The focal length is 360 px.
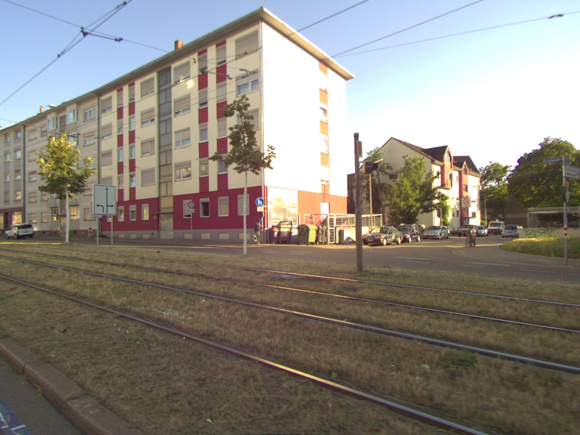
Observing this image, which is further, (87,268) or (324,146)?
(324,146)

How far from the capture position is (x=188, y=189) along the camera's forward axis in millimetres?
29945

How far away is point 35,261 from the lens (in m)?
11.4

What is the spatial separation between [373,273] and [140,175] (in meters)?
30.7

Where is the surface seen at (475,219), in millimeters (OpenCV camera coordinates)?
(33367, 397, 66778)

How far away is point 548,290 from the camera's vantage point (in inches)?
260

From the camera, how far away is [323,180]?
32.9 metres

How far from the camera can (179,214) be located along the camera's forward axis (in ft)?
101

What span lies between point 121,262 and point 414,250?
15.1m

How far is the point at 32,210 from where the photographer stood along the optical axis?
47.5m

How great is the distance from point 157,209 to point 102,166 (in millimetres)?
10902

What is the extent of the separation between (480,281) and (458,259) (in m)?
9.17

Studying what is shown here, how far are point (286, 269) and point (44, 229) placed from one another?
48025mm

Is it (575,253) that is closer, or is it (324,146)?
(575,253)

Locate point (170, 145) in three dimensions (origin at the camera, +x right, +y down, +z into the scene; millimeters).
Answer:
(-10707, -6306, 31966)

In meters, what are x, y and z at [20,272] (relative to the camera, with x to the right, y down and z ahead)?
(-7.08, 1.41, 9.21)

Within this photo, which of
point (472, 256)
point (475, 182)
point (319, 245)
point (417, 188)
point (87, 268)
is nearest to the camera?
point (87, 268)

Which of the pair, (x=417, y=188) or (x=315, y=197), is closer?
(x=315, y=197)

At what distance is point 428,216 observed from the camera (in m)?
53.1

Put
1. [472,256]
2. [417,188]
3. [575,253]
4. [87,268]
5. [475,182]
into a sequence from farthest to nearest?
1. [475,182]
2. [417,188]
3. [472,256]
4. [575,253]
5. [87,268]

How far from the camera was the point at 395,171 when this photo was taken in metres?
56.6

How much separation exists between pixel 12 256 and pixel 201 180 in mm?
16494

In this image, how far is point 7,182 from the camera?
51707mm
